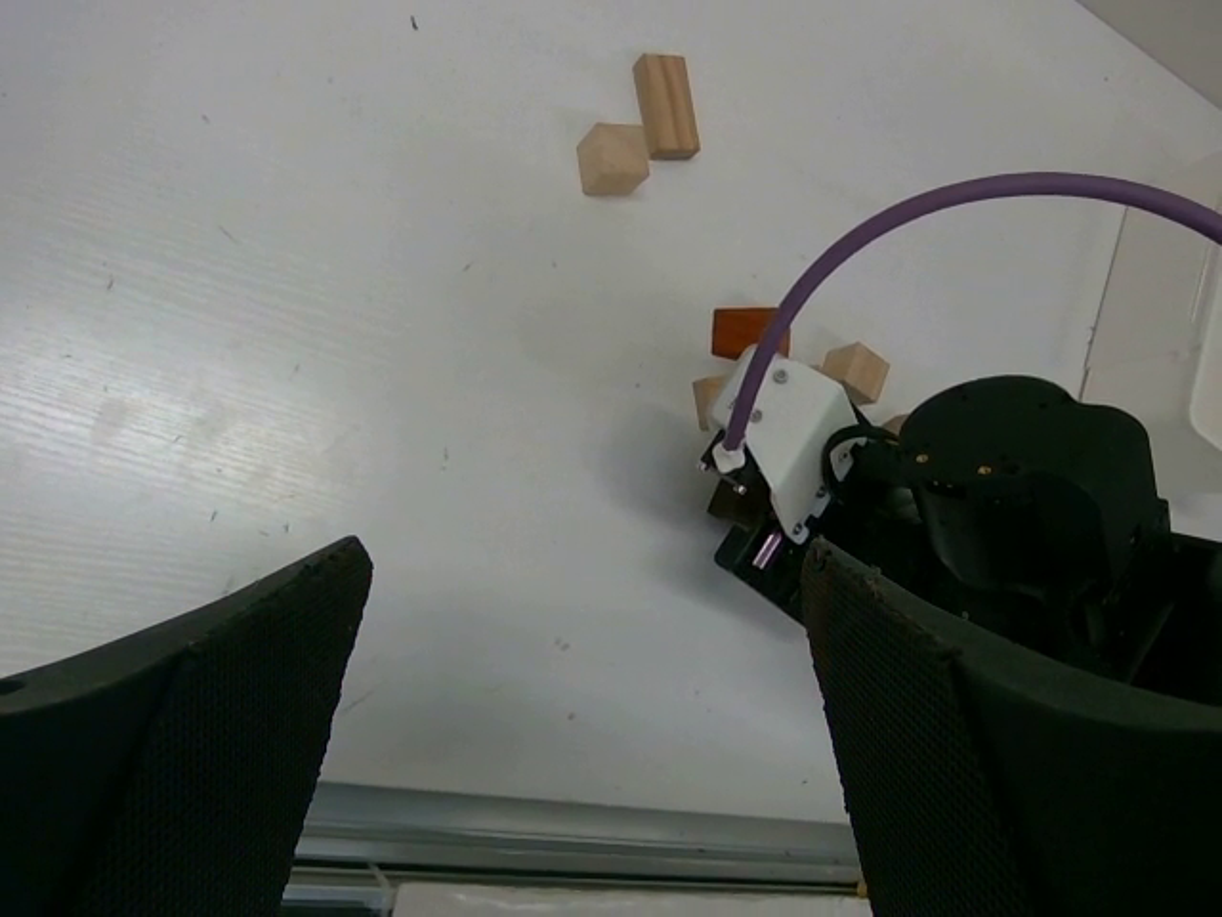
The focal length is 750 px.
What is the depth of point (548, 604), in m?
0.413
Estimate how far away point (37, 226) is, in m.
0.326
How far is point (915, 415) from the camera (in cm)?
26.3
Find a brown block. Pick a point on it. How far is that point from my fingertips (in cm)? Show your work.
Where the fingertips would meet: at (580, 549), depth ≈ 14.9 cm
Brown block: at (663, 90), depth ≈ 44.5 cm
Ahead = object depth − fingertip depth = 44.5 − 14.9 = 29.6 cm
Right of the fingertips ≈ 3.7 cm
Down from the fingertips ≈ -24.0 cm
Distance = √(ahead² + right² + down²) = √(29.6² + 3.7² + (-24.0)²) = 38.3 cm
